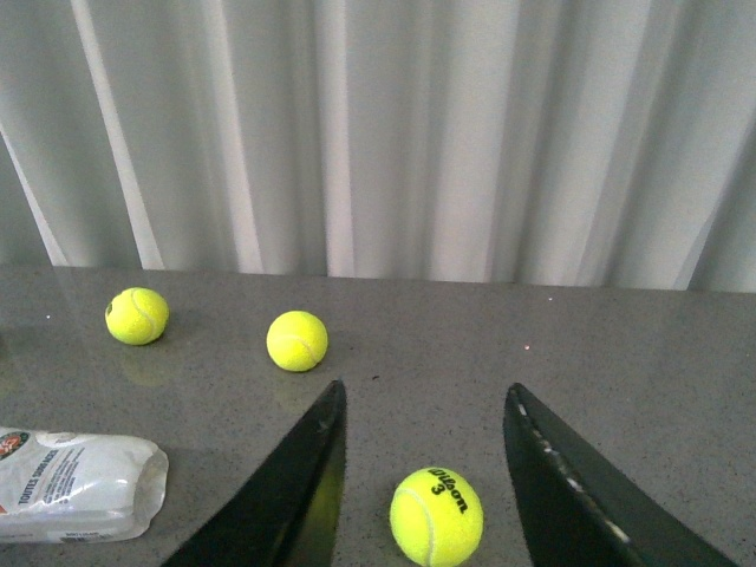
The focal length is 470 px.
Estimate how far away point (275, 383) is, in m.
0.517
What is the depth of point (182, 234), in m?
0.723
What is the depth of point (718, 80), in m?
0.572
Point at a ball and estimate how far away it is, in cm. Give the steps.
Position in the image: (437, 510)
Edge pixels: (390, 516), (482, 516)
Apparent size = 482 - 390 = 92 px
Real size ~ 6.5 cm
Depth = focal length * real size / apparent size = 470 * 6.5 / 92 = 33.2 cm
